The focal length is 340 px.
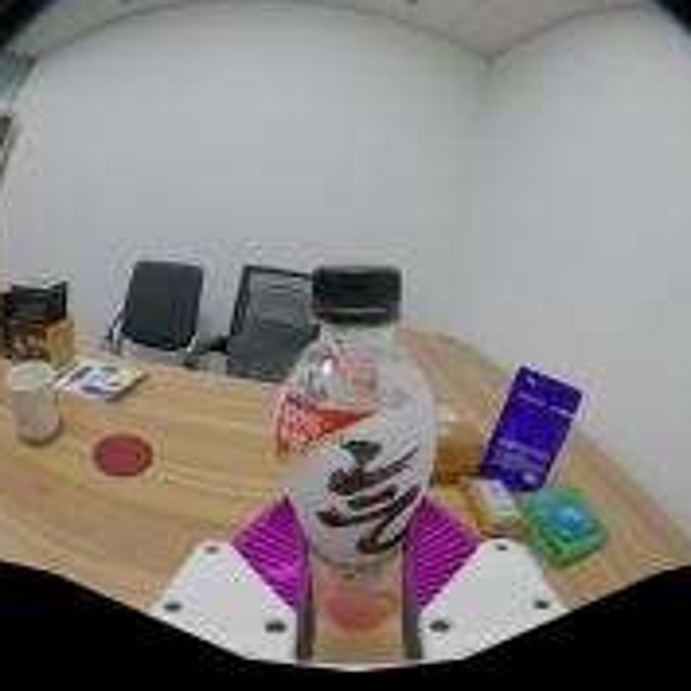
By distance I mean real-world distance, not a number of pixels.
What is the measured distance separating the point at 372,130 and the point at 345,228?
1.838ft

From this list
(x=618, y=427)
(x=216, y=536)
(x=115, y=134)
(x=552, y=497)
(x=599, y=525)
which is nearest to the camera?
(x=216, y=536)

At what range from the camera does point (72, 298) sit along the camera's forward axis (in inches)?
58.67

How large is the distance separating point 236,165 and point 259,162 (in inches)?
4.70

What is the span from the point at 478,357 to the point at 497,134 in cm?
118.9

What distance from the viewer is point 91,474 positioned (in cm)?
30.7

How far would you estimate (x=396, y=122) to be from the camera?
151.2cm

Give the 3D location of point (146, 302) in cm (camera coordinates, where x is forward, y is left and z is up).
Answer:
(135.4, 90.4, 20.4)

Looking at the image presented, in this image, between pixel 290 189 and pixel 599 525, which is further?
pixel 290 189

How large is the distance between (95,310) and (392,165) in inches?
71.00

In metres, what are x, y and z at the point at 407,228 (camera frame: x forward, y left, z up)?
(1.693, -0.321, 0.615)

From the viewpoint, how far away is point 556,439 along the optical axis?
1.487 feet

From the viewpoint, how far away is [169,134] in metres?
1.345

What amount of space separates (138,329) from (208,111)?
116.6 centimetres

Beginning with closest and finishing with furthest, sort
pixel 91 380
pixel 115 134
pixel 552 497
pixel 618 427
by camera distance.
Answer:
1. pixel 552 497
2. pixel 91 380
3. pixel 618 427
4. pixel 115 134

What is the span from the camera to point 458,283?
1.692 meters

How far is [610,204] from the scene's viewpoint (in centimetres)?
76.7

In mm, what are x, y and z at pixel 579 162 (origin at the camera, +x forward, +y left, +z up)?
(883, -847, 691)

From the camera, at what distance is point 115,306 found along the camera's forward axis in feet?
5.126

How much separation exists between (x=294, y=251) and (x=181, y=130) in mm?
943

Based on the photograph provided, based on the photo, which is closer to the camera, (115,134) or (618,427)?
(618,427)

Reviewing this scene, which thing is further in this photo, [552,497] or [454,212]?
[454,212]

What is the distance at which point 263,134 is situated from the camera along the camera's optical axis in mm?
1443
